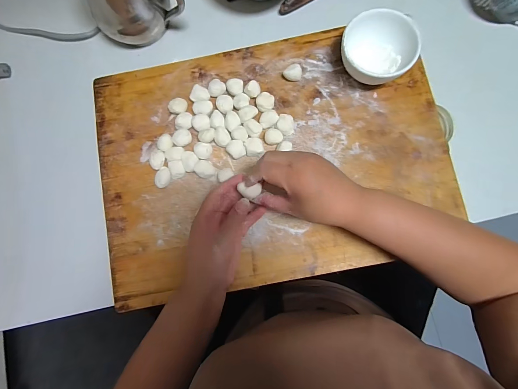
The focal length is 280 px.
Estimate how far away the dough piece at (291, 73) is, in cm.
40.7
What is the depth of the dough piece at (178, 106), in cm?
41.2
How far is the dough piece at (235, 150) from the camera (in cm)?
39.2
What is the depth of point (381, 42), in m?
0.35
